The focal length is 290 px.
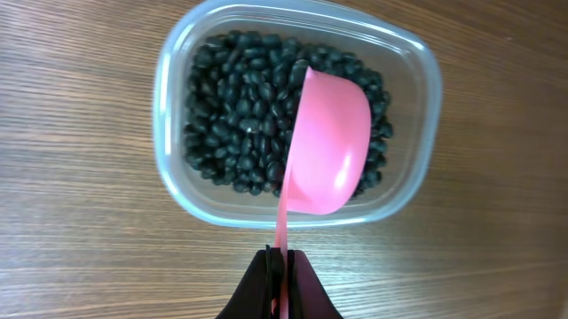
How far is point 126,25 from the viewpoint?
180 millimetres

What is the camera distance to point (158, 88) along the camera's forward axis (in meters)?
0.131

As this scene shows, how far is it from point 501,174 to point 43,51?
0.422 meters

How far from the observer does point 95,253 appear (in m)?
0.206

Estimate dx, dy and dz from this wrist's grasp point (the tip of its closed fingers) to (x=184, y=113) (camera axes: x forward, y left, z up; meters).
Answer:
(0.054, 0.050, 0.058)

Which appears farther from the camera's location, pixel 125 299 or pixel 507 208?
pixel 507 208

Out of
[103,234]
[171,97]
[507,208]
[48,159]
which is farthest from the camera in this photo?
[507,208]

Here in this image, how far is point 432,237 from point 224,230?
0.731 ft

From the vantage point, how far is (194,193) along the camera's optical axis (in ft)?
0.489

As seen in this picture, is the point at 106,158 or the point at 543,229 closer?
the point at 106,158

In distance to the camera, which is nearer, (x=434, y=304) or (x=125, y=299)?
(x=125, y=299)

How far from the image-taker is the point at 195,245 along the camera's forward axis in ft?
0.746

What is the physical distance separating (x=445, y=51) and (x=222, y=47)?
0.688 ft

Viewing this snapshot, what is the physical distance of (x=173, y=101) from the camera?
0.136 m

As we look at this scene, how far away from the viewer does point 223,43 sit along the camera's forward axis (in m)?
0.152

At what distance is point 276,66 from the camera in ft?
0.538

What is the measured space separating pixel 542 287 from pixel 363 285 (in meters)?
0.299

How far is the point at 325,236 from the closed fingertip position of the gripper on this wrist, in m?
0.177

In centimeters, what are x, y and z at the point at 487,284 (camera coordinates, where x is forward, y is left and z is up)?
(35.5, -25.8, -15.7)

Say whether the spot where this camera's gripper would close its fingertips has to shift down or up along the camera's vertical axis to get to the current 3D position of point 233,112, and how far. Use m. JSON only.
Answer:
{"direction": "up", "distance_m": 0.062}

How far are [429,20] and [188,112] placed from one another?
21.9 cm

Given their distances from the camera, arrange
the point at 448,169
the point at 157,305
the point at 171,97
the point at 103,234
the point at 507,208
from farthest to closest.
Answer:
1. the point at 507,208
2. the point at 448,169
3. the point at 157,305
4. the point at 103,234
5. the point at 171,97

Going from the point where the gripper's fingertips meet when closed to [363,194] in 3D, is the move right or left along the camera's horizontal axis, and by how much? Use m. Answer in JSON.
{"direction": "right", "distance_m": 0.076}

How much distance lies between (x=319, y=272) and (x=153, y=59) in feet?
0.741

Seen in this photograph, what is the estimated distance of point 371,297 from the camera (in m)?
0.299

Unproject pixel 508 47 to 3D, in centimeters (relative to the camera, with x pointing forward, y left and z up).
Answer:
(27.7, -22.1, 10.9)

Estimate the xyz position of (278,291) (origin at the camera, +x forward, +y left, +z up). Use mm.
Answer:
(78, 1, -36)
